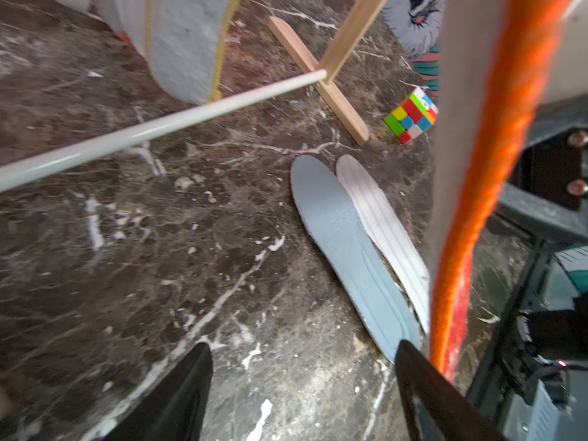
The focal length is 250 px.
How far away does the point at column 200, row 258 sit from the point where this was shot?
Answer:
The point at column 200, row 258 lies at roughly 213 millimeters from the camera.
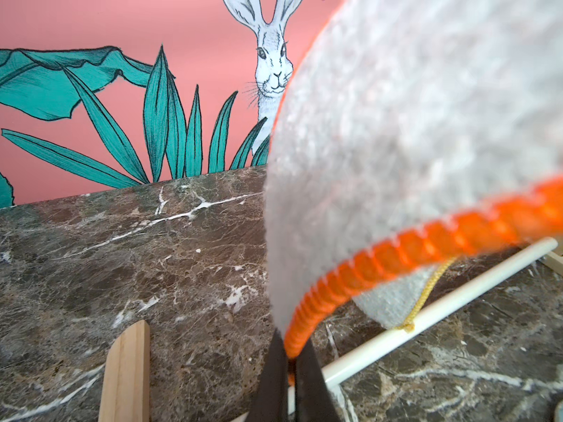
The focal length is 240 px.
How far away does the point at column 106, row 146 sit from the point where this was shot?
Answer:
The point at column 106, row 146 lies at roughly 406 millimeters from the camera.
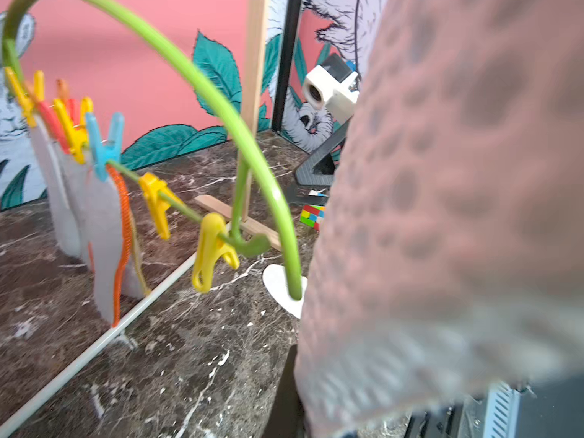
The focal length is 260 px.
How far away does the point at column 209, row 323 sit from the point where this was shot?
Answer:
The point at column 209, row 323 lies at roughly 412 millimeters from the camera.
